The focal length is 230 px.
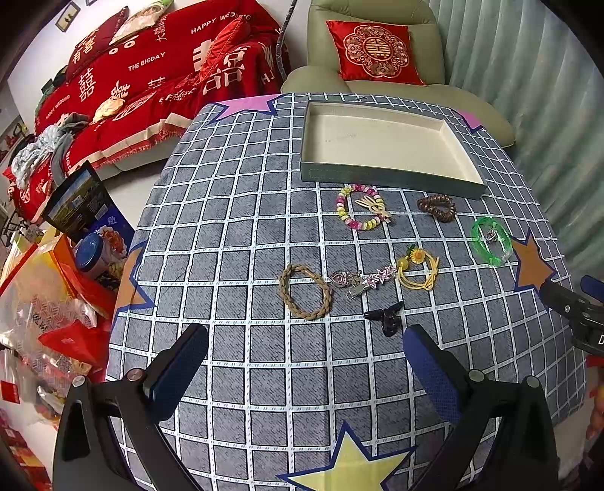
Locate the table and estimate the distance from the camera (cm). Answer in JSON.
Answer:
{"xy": [264, 377], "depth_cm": 19.8}

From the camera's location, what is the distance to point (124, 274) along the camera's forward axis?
0.25 meters

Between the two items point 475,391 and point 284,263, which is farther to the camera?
point 284,263

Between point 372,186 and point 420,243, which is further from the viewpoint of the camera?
point 372,186

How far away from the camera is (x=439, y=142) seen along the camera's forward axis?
1.202 feet

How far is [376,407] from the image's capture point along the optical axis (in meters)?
0.18

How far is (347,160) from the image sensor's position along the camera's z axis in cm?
32.7

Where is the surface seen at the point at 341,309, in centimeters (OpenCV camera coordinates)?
(3.6, 5.1, 22.8)

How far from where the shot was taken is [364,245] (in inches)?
10.23

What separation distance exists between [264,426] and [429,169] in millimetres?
415

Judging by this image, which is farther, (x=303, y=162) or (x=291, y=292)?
(x=303, y=162)

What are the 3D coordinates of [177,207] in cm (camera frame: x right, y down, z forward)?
(-18.6, -7.5, 29.9)

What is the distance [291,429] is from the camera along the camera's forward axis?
6.81 inches

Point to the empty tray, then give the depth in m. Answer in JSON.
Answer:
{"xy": [381, 177], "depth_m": 0.290}

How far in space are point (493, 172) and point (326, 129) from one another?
357mm

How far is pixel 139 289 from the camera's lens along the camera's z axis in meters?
0.24

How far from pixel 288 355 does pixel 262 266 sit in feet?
0.33

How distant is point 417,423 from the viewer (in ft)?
0.55

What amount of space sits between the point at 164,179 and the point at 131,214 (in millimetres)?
1001
